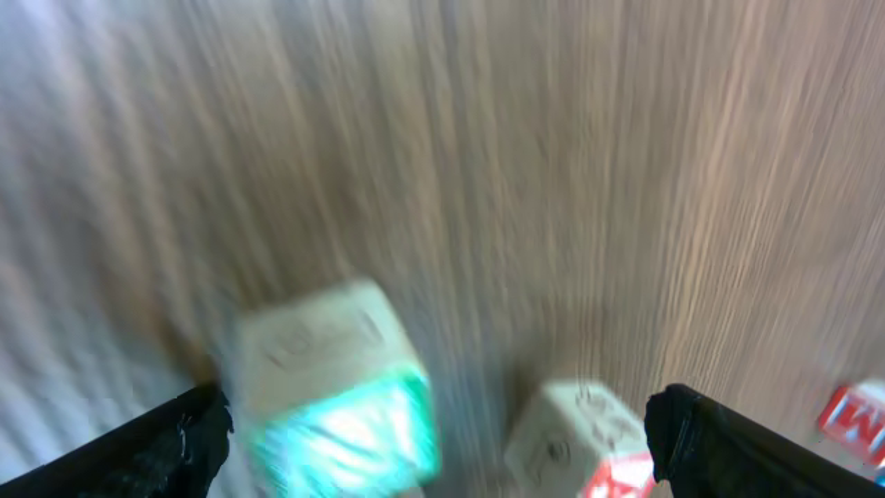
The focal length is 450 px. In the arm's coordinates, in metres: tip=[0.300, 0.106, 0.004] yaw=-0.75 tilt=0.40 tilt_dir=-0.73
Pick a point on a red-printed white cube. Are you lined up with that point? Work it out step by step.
Red-printed white cube: pixel (574, 443)
Going straight down, the gripper lands at: (407, 350)
Gap right in the picture ≈ 0.039 m
Gap up in the picture ≈ -0.027 m
Picture right, in the arm's axes = (cos(yaw), sin(yaw)) = (cos(-0.75), sin(-0.75)) = (0.732, -0.682)
Picture up, in the arm's axes = (-sin(yaw), cos(yaw)) = (0.682, 0.732)
Move = gap right · picture right + gap up · picture up = 0.039 · (0.732, -0.682) + (-0.027) · (0.682, 0.732) = (0.010, -0.046) m
Goal = tip + move = (0.300, 0.106) + (0.010, -0.046) = (0.310, 0.060) m
Distance to move = √(0.010² + (-0.046)²) = 0.047 m
Lined up (within 0.02 m)? 0.047 ≥ 0.02, so no
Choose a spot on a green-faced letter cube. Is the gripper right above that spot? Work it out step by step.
Green-faced letter cube: pixel (333, 394)
Going straight down, the gripper lands at: (407, 350)
Gap right in the picture ≈ -0.022 m
Gap up in the picture ≈ 0.019 m (measured in the arm's xy plane; from this camera angle, the point appears below the landing spot)
Picture right, in the arm's axes = (cos(yaw), sin(yaw)) = (cos(-0.75), sin(-0.75)) = (0.732, -0.682)
Picture up, in the arm's axes = (-sin(yaw), cos(yaw)) = (0.682, 0.732)
Move = gap right · picture right + gap up · picture up = -0.022 · (0.732, -0.682) + 0.019 · (0.682, 0.732) = (-0.003, 0.029) m
Goal = tip + move = (0.300, 0.106) + (-0.003, 0.029) = (0.297, 0.135) m
Distance to move = √((-0.003)² + 0.029²) = 0.029 m
Lined up (within 0.02 m)? 0.029 ≥ 0.02, so no
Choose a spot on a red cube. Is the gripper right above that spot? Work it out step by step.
Red cube: pixel (858, 417)
Going straight down, the gripper lands at: (407, 350)
Gap right in the picture ≈ 0.246 m
Gap up in the picture ≈ -0.108 m
Picture right, in the arm's axes = (cos(yaw), sin(yaw)) = (cos(-0.75), sin(-0.75)) = (0.732, -0.682)
Picture up, in the arm's axes = (-sin(yaw), cos(yaw)) = (0.682, 0.732)
Move = gap right · picture right + gap up · picture up = 0.246 · (0.732, -0.682) + (-0.108) · (0.682, 0.732) = (0.106, -0.247) m
Goal = tip + move = (0.300, 0.106) + (0.106, -0.247) = (0.406, -0.141) m
Distance to move = √(0.106² + (-0.247)²) = 0.269 m
Lined up (within 0.02 m)? 0.269 ≥ 0.02, so no
